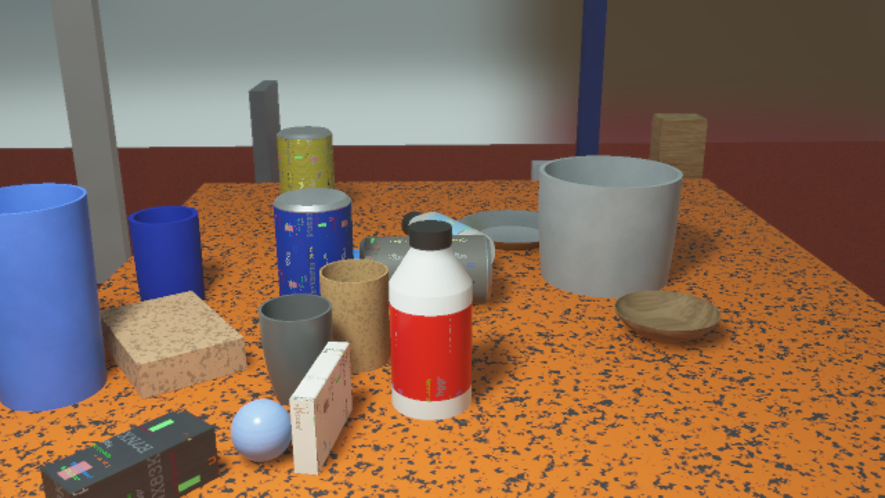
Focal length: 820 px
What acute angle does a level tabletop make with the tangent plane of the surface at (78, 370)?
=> 88°
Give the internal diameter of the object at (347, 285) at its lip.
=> 5 cm
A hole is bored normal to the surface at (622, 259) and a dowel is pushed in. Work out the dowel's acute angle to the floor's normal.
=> 87°
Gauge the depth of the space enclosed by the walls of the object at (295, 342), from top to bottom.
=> 7 cm
